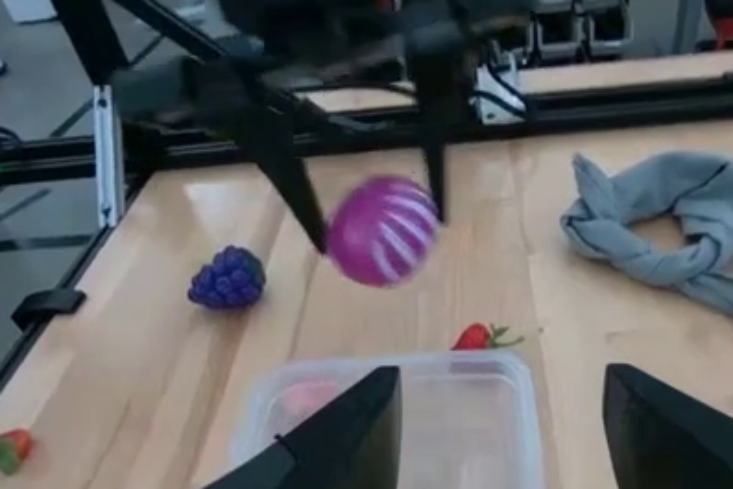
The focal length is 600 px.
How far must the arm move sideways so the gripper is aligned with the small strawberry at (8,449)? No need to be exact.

About 12 inches left, I think.

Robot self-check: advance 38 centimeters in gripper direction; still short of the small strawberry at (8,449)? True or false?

False

